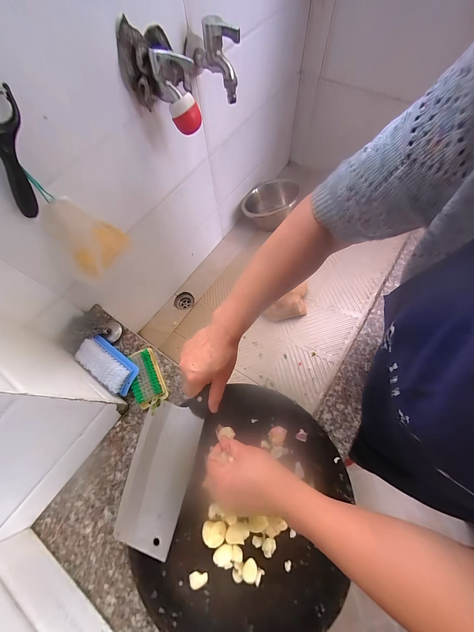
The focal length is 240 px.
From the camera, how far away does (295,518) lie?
0.25m

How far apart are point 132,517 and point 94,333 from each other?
0.978ft

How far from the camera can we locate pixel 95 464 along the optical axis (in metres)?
0.40

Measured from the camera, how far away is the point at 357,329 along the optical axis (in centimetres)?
47.7

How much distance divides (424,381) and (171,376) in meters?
0.37

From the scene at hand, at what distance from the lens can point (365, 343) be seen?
0.45m

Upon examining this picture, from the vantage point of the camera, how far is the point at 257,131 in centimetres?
70.1

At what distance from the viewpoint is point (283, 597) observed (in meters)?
0.30

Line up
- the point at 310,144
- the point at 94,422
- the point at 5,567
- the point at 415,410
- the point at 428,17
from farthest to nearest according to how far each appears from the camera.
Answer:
1. the point at 310,144
2. the point at 428,17
3. the point at 94,422
4. the point at 5,567
5. the point at 415,410

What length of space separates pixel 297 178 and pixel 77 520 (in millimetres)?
1148

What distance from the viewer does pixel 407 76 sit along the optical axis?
27.71 inches

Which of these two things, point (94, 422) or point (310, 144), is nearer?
point (94, 422)

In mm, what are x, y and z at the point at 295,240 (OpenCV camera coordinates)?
(75, -97, 301)

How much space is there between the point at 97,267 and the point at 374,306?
536mm

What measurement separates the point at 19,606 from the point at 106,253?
18.87 inches

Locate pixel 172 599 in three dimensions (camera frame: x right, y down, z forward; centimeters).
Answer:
(-8.3, 36.5, 30.4)

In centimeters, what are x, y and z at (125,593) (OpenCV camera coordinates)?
(-15.8, 39.2, 33.4)

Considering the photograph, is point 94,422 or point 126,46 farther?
point 94,422

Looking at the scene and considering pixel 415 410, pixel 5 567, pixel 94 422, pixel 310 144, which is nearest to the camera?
pixel 415 410

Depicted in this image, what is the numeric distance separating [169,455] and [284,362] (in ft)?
0.90

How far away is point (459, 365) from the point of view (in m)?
0.17

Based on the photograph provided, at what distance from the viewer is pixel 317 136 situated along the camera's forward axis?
952 millimetres

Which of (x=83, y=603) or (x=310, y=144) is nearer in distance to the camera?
(x=83, y=603)
